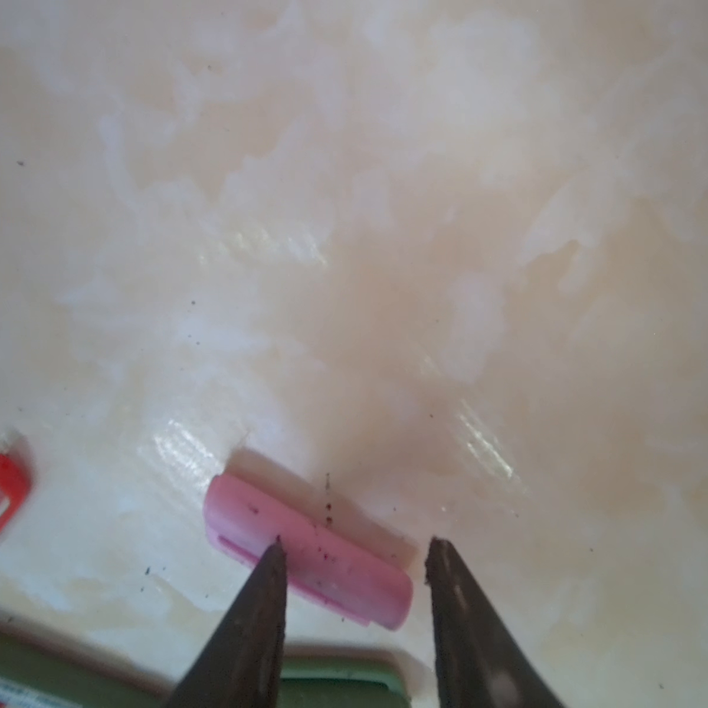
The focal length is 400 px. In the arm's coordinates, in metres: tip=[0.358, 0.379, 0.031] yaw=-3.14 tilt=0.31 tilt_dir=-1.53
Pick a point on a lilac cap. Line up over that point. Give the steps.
Lilac cap: pixel (307, 553)
Going straight down, the gripper lands at: (353, 524)
Error right in the image ≈ -0.012 m
Error up in the image ≈ -0.004 m
Image right, in the arm's axes = (cos(yaw), sin(yaw)) = (cos(-3.14), sin(-3.14)) = (-1.000, -0.002)
Image up, in the arm's axes = (-sin(yaw), cos(yaw)) = (0.002, -1.000)
Move = error right · image right + error up · image up = -0.012 · (-1.000, -0.002) + (-0.004) · (0.002, -1.000) = (0.012, 0.004) m
Target = tip + move = (0.358, 0.379) + (0.012, 0.004) = (0.370, 0.383) m
Length of the move = √(0.012² + 0.004²) = 0.013 m
Lined up before the move (within 0.02 m)? 0.013 < 0.02, so yes
